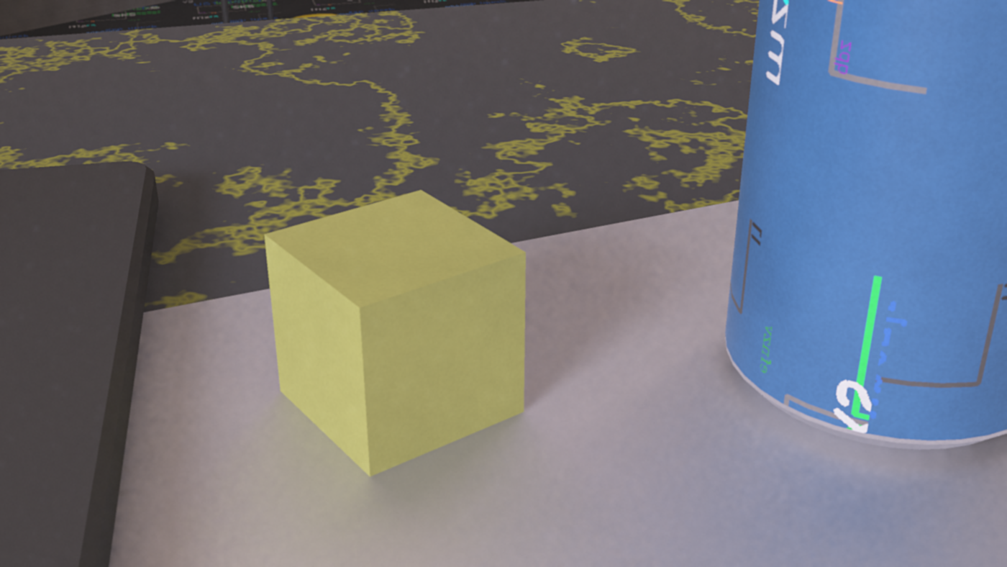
[request] How far off is the block located at (398, 327) from whoever took this picture? Answer in cm.
[reply] about 21.1 centimetres
[request] How far does the spot at (142, 362) sit from the block located at (398, 327)? Answer in cm.
[reply] about 7.4 centimetres
[request] Please tell me the depth of the spot at (348, 311) as seen from the camera. Answer in cm.
[reply] about 20.9 centimetres
[request] The spot at (142, 362) is how far from the camera? Answer in cm.
[reply] about 25.6 centimetres
[request] Camera-to-spot at (81, 52) range? Answer in cm.
[reply] about 45.2 centimetres
[request] What depth would a depth sensor at the camera report for the spot at (700, 404)? Answer in cm.
[reply] about 24.3 centimetres
[request] Check whether the spot at (500, 287) lies at a greater depth than the spot at (896, 11). True or false?
[reply] true
[request] For this image, determine the depth of the spot at (290, 424). Answer in cm.
[reply] about 23.6 centimetres
